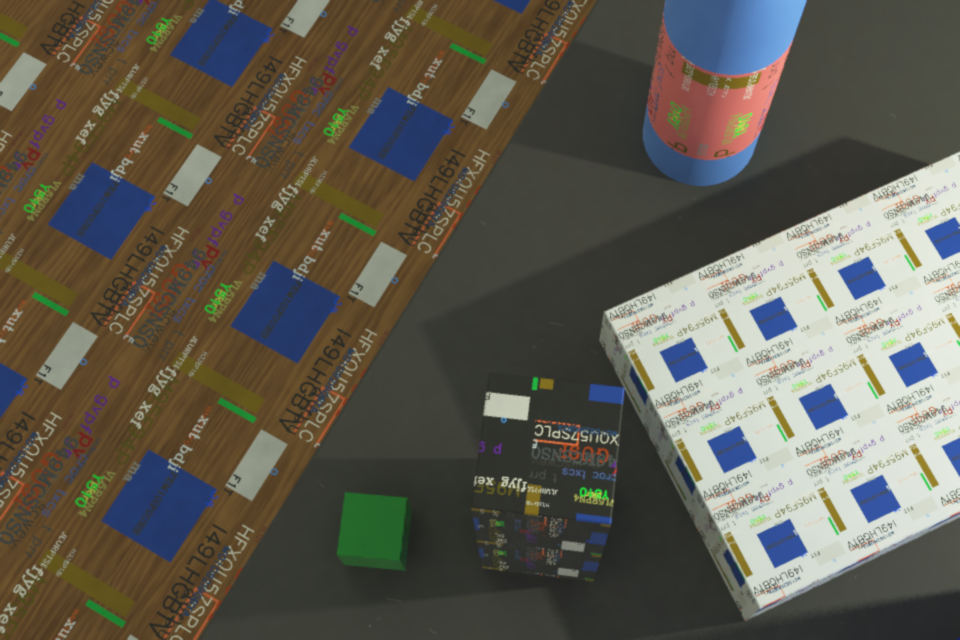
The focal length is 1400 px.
how far away is the cube near <374, 531> from the camera in this shot
Around 82.3 cm.
How far off is the box near <546, 475> from whoever took this picture?
Depth: 68.1 cm.
I want the one farther from the camera, point <285, 481> or point <915, 406>.
Point <285, 481>, by depth.
I want to know how far point <944, 178> is from the box near <546, 475>.
About 35.4 cm apart.
What depth does the camera see point <402, 512> at?
Looks like 82.7 cm.
Assess if point <760, 11> is at a larger distance from the camera than point <944, 178>.
no
